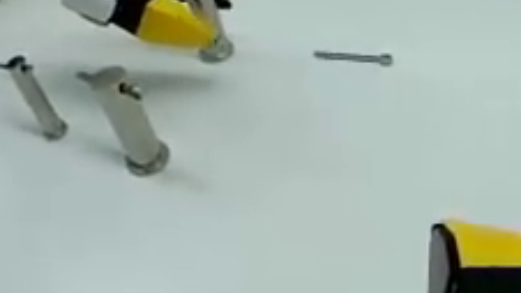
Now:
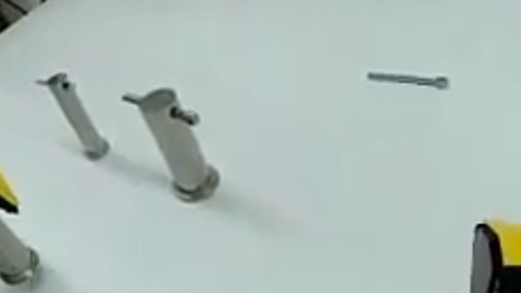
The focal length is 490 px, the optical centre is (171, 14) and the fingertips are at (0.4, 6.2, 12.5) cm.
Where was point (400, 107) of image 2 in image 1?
[347, 85]
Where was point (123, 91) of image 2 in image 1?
[76, 68]
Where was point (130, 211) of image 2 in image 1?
[81, 186]
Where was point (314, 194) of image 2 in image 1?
[260, 168]
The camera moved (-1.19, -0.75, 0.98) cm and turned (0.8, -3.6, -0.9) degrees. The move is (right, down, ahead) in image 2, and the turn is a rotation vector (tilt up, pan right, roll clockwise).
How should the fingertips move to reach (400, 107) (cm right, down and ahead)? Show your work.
Same point in image 1: (347, 85)
Lens distortion: too large to triangulate
Estimated depth ≈ 26.0 cm
Right of the camera ≈ 13.3 cm
Down from the camera ≈ 5.4 cm
Offset = (right, down, depth) - fingertips = (13.3, 5.4, 26.0) - (0.4, 6.2, 12.5) = (12.9, -0.8, 13.5) cm
Between the fingers? no
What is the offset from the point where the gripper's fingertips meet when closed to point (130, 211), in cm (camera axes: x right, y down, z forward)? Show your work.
Same point in image 1: (81, 186)
Lens distortion: too large to triangulate
Estimated depth ≈ 26.3 cm
Right of the camera ≈ -2.4 cm
Down from the camera ≈ 11.2 cm
Offset = (right, down, depth) - fingertips = (-2.4, 11.2, 26.3) - (0.4, 6.2, 12.5) = (-2.8, 5.0, 13.8) cm
Between the fingers? no
